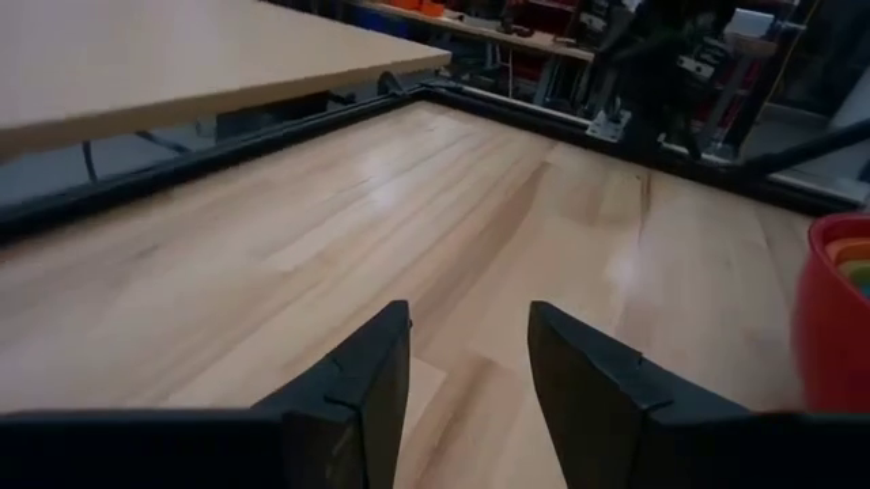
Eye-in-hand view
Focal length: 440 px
**How far must I translate sideways so my jaws align with the red bowl at (832, 306) (metres)?**
Right 0.185 meters.

**Distance the end effector must still advance to draw level with the red bowl at (832, 306) (metres)?**
0.097 meters.

